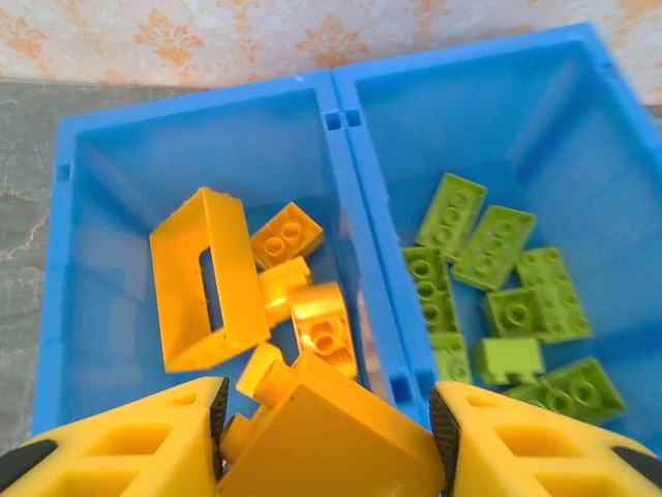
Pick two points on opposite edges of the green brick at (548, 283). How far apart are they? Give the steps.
True size ≈ 6.3 cm
Opposite edges: (536, 248), (568, 339)
Size in pixels = √((568 − 536)² + (339 − 248)²) = 96 px
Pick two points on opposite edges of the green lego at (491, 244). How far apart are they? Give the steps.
True size ≈ 3.2 cm
Opposite edges: (474, 235), (516, 259)
Size in pixels = √((516 − 474)² + (259 − 235)²) = 48 px
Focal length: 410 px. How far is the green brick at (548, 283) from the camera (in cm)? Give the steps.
Distance = focal length × true size ÷ size in pixels = 410 × 6.3 ÷ 96 = 26.9 cm
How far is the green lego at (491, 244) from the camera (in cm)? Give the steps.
Distance = focal length × true size ÷ size in pixels = 410 × 3.2 ÷ 48 = 27.3 cm
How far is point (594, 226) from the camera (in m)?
0.244
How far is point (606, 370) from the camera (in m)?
0.253
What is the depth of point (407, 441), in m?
0.079
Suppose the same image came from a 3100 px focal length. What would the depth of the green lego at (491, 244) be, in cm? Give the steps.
Distance = focal length × true size ÷ size in pixels = 3100 × 3.2 ÷ 48 = 206.7 cm
